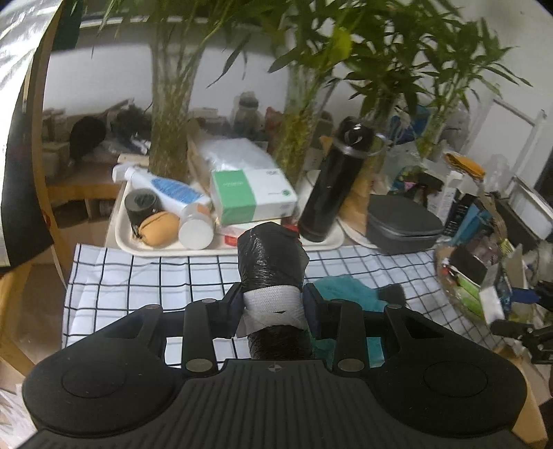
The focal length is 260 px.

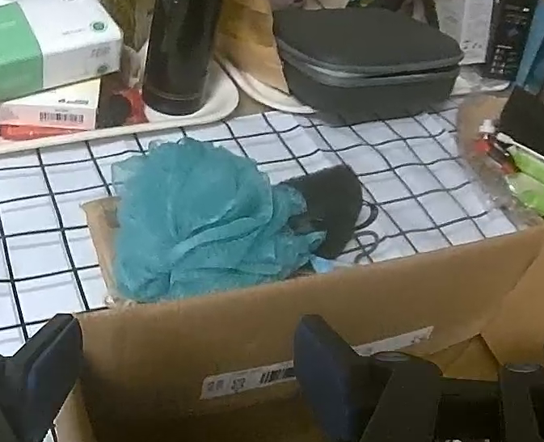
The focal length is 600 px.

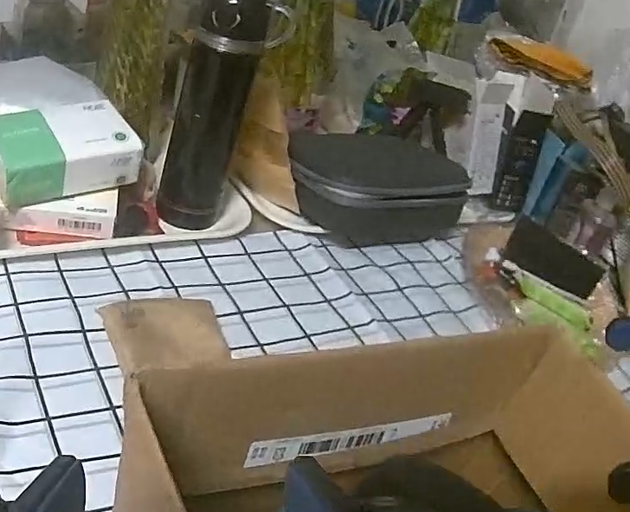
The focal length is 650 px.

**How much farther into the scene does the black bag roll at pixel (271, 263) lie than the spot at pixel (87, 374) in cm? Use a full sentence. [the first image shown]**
Relative to the camera, the black bag roll at pixel (271, 263) is deeper than the spot at pixel (87, 374) by 9.6 cm.

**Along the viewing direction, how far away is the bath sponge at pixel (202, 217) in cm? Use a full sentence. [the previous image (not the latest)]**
The camera depth at the bath sponge at pixel (202, 217) is 35.0 cm.

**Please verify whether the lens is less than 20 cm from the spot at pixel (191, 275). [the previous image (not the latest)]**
Nope

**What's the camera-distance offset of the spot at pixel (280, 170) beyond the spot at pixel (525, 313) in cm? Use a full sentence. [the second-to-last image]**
The depth gap between the spot at pixel (525, 313) and the farther spot at pixel (280, 170) is 24.1 cm.

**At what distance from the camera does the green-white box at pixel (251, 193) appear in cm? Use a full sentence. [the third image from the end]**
Looking through the camera, the green-white box at pixel (251, 193) is about 41.5 cm away.

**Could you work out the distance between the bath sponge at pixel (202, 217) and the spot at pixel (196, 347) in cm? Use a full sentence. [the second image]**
The spot at pixel (196, 347) lies at a distance from the bath sponge at pixel (202, 217) of about 12.5 cm.

